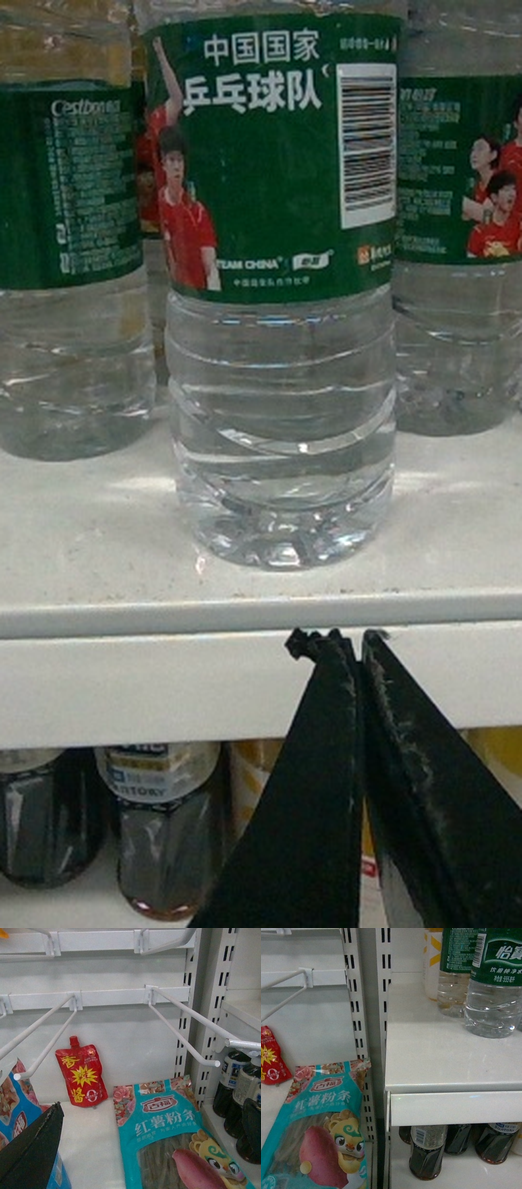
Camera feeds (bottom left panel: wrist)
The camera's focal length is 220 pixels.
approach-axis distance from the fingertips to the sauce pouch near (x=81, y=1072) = 35.3 centimetres
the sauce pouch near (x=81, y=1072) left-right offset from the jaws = 12.6 centimetres left
